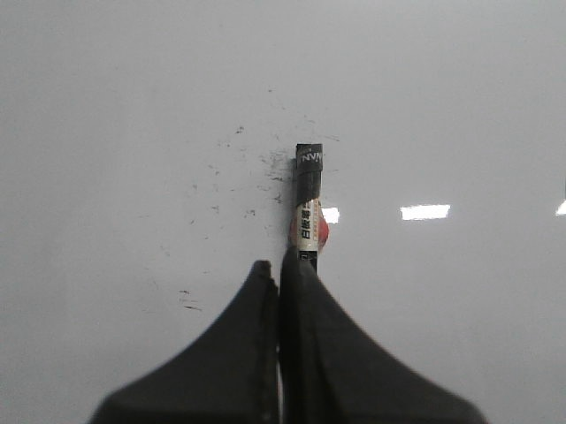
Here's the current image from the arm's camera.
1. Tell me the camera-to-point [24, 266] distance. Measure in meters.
0.347 m.
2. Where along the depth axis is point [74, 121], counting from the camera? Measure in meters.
0.355 m.
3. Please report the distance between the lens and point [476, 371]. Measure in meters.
0.338 m.
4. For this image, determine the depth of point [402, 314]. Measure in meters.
0.343 m.
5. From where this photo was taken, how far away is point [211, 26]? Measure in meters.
0.364 m.
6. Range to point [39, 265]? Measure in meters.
0.347 m.
